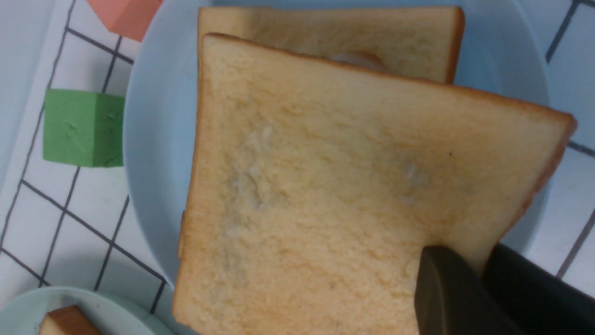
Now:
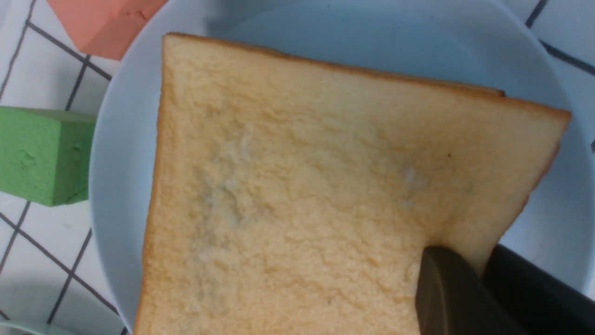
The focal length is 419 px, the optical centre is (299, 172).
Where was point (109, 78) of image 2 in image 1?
[132, 62]
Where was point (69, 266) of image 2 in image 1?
[109, 236]
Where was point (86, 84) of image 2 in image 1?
[116, 72]
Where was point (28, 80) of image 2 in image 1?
[69, 77]
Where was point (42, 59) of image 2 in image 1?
[80, 57]
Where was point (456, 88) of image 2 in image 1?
moved
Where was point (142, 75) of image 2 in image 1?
[162, 51]
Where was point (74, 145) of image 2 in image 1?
[108, 114]
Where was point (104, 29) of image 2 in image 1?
[129, 13]
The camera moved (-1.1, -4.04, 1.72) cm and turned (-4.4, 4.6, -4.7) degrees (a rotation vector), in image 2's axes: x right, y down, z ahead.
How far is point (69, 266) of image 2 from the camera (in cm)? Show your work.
Match in image 1: (109, 236)
Lens distortion: small
With the camera's turn undone = (109, 236) rotated by (4.4, -4.6, 4.7) degrees = (65, 188)
Shift in y = 188 - 266 = -78 px
Pixels from centre = 188 - 172 = 16 px
Depth = (focal length * move down - pixels from centre * move ahead) / shift = (419 * (-4.04) - 16 * 1.72) / (-78) = (-1692.76 - 27.52) / (-78) = -1720.28 / (-78) = 22.1 cm
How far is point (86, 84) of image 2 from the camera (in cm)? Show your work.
Match in image 1: (116, 72)
Lens distortion: small
With the camera's turn undone = (116, 72) rotated by (4.4, -4.6, 4.7) degrees = (80, 15)
Shift in y = 15 - 84 = -69 px
Pixels from centre = 15 - 172 = -157 px
Depth = (focal length * move down - pixels from centre * move ahead) / shift = (419 * (-4.04) - (-157) * 1.72) / (-69) = (-1692.76 - (-270.04)) / (-69) = -1422.72 / (-69) = 20.6 cm
